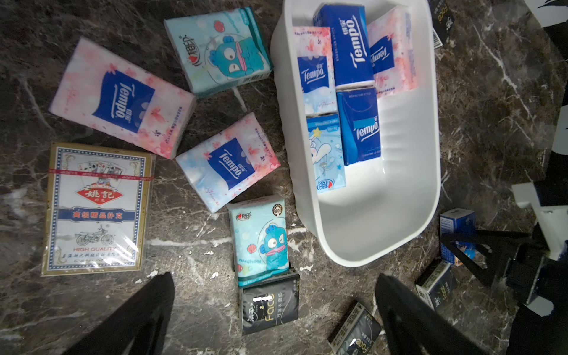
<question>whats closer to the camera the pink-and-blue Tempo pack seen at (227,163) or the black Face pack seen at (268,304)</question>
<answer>The pink-and-blue Tempo pack</answer>
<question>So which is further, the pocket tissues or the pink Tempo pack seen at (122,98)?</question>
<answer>The pocket tissues</answer>
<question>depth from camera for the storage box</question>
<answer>25.0 cm</answer>
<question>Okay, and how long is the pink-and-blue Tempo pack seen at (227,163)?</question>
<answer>7.3 cm</answer>
